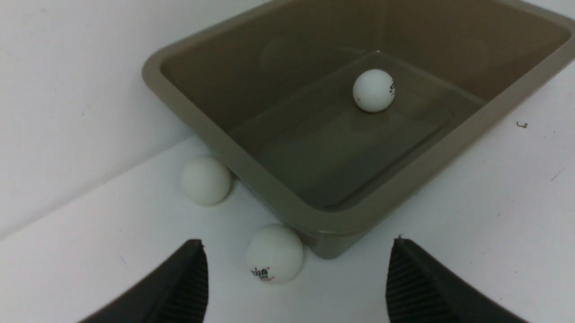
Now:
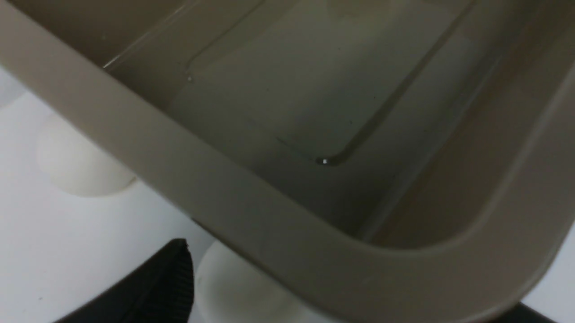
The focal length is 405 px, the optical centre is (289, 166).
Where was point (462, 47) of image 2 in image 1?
[418, 156]
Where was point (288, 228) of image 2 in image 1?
[287, 197]
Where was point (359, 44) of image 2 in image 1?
[358, 146]
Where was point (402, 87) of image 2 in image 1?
[377, 172]
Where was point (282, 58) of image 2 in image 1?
[311, 147]
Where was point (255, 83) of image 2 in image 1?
[293, 158]
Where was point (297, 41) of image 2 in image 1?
[322, 139]
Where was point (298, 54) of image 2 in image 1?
[321, 146]
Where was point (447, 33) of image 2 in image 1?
[412, 147]
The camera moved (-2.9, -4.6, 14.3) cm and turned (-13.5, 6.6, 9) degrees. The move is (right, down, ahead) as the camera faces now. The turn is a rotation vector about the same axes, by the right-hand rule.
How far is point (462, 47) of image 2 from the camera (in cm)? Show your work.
In image 1: (418, 156)
Lens distortion: small
With the camera's turn undone = (418, 156) rotated by (13.5, -6.6, -9) degrees = (362, 43)
Disparity in x = 362 − 462 = -100 px
Pixels from centre = 362 − 289 = 73 px
Depth = (focal length × move right − pixels from centre × move ahead) / disparity = (405 × (-2.9) − 73 × 14.3) / (-100) = (-1174.5 − 1043.9) / (-100) = -2218.4 / (-100) = 22.2 cm
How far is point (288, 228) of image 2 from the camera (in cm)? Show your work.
In image 1: (287, 197)
Lens distortion: small
With the camera's turn undone = (287, 197) rotated by (13.5, -6.6, -9) degrees = (237, 105)
Disparity in y = 105 − 228 = -123 px
Pixels from centre = 105 − 166 = -61 px
Depth = (focal length × move down − pixels from centre × move ahead) / disparity = (405 × (-4.6) − (-61) × 14.3) / (-123) = (-1863 − (-872.3)) / (-123) = -990.7 / (-123) = 8.1 cm
